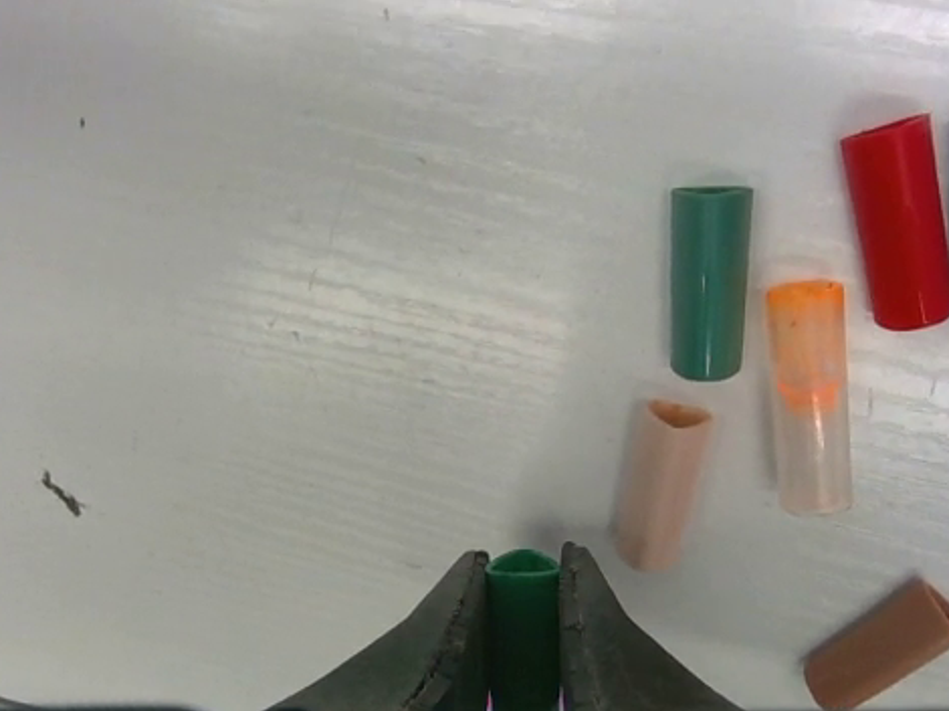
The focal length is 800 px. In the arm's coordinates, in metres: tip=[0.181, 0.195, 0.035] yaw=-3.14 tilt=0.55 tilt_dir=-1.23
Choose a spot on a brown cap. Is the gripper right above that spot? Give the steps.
Brown cap: pixel (911, 627)
Going straight down, the gripper lands at: (527, 569)
Error right in the picture: about 0.071 m
Error up in the picture: about -0.010 m
Picture right, in the arm's axes = (cos(yaw), sin(yaw)) = (cos(-3.14), sin(-3.14)) = (-1.000, -0.002)
Picture up, in the arm's axes = (-sin(yaw), cos(yaw)) = (0.002, -1.000)
Move = error right * picture right + error up * picture up = 0.071 * (-1.000, -0.002) + (-0.010) * (0.002, -1.000) = (-0.071, 0.010) m
Goal = tip + move = (0.181, 0.195) + (-0.071, 0.010) = (0.110, 0.205) m
Distance to move = sqrt((-0.071)^2 + 0.010^2) = 0.072 m
Lined up (within 0.02 m)? 0.072 >= 0.02, so no
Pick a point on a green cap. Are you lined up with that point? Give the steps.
Green cap: pixel (709, 217)
Going straight down, the gripper lands at: (527, 569)
Error right in the picture: about 0.030 m
Error up in the picture: about 0.063 m
Picture right, in the arm's axes = (cos(yaw), sin(yaw)) = (cos(-3.14), sin(-3.14)) = (-1.000, -0.002)
Picture up, in the arm's axes = (-sin(yaw), cos(yaw)) = (0.002, -1.000)
Move = error right * picture right + error up * picture up = 0.030 * (-1.000, -0.002) + 0.063 * (0.002, -1.000) = (-0.030, -0.063) m
Goal = tip + move = (0.181, 0.195) + (-0.030, -0.063) = (0.151, 0.132) m
Distance to move = sqrt((-0.030)^2 + (-0.063)^2) = 0.070 m
Lined up (within 0.02 m)? 0.070 >= 0.02, so no
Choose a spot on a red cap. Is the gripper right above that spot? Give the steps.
Red cap: pixel (889, 162)
Going straight down, the gripper lands at: (527, 569)
Error right in the picture: about 0.055 m
Error up in the picture: about 0.071 m
Picture right, in the arm's axes = (cos(yaw), sin(yaw)) = (cos(-3.14), sin(-3.14)) = (-1.000, -0.002)
Picture up, in the arm's axes = (-sin(yaw), cos(yaw)) = (0.002, -1.000)
Move = error right * picture right + error up * picture up = 0.055 * (-1.000, -0.002) + 0.071 * (0.002, -1.000) = (-0.055, -0.071) m
Goal = tip + move = (0.181, 0.195) + (-0.055, -0.071) = (0.126, 0.124) m
Distance to move = sqrt((-0.055)^2 + (-0.071)^2) = 0.090 m
Lined up (within 0.02 m)? 0.090 >= 0.02, so no
